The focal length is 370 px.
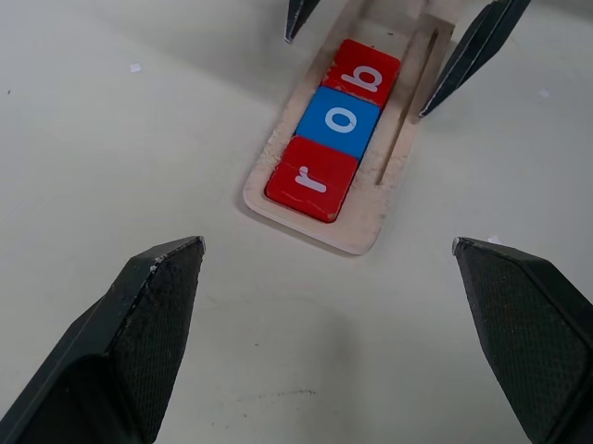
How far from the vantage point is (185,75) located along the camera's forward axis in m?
0.181

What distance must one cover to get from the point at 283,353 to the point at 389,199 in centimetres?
7.7

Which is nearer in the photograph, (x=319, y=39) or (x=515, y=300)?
(x=515, y=300)

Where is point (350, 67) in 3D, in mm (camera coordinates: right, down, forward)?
(26, -76, 176)

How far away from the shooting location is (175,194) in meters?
0.157

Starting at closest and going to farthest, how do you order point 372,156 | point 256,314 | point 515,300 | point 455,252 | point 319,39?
point 515,300 → point 455,252 → point 256,314 → point 372,156 → point 319,39

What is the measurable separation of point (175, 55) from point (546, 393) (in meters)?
0.198

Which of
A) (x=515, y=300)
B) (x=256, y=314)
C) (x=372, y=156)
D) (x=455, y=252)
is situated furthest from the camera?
(x=372, y=156)

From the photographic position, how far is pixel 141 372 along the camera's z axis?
64mm

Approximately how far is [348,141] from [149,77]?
10.3 cm

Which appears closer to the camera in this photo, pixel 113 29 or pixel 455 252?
pixel 455 252

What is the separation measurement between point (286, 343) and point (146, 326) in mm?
79

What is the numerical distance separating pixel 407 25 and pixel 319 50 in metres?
0.057

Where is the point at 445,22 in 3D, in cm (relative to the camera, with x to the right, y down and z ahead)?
(8.4, -11.3, 20.4)

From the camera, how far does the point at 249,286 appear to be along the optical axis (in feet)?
0.474

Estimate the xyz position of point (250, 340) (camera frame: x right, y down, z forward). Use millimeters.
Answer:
(-17, 44, 137)

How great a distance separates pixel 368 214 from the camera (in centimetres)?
15.4

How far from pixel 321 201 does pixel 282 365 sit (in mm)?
65

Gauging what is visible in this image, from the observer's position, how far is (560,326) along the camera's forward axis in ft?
0.201

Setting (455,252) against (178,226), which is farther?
(178,226)

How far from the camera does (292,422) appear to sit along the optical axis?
127 mm

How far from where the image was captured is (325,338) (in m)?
0.139

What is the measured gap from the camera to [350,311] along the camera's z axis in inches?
5.64
